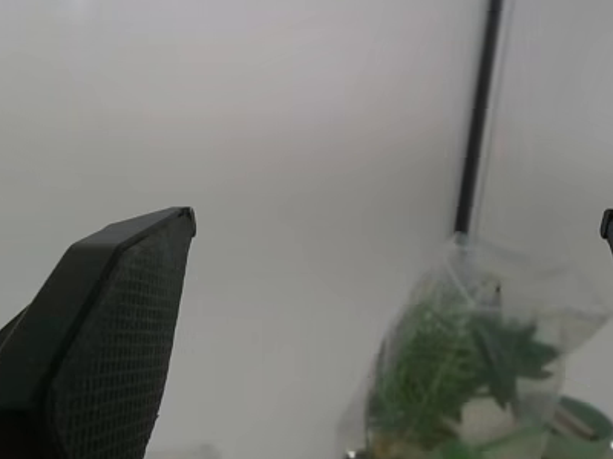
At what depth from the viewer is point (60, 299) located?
2.78 inches

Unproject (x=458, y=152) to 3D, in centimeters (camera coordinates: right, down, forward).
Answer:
(20.7, -10.5, 80.6)

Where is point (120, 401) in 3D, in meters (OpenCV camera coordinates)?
(-0.023, 0.021, 0.077)

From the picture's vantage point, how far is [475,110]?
799mm

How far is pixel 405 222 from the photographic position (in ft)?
2.617

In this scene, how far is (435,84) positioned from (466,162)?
0.115 metres

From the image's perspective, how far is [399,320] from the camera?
1.967ft

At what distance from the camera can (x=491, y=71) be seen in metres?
0.787

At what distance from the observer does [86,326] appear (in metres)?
0.068

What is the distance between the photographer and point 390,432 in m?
0.617

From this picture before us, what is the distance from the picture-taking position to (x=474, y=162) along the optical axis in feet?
2.661

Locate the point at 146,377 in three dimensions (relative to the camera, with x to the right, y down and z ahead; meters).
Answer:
(-0.022, 0.020, 0.086)

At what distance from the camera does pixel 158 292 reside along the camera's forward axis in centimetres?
9.1
